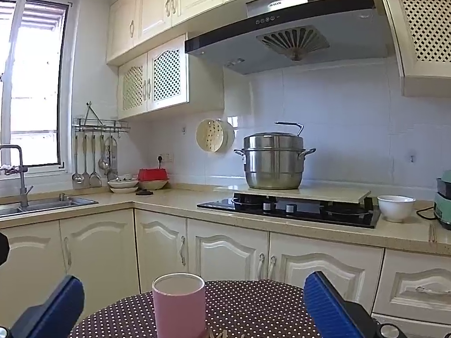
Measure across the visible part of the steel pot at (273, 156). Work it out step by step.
True size ≈ 29.0 cm
Edges: (245, 175), (303, 146)
Size in the image = √((303 - 245)² + (175 - 146)²) = 65 px
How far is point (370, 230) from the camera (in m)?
0.728
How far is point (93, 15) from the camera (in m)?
1.693
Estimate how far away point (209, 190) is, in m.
1.865
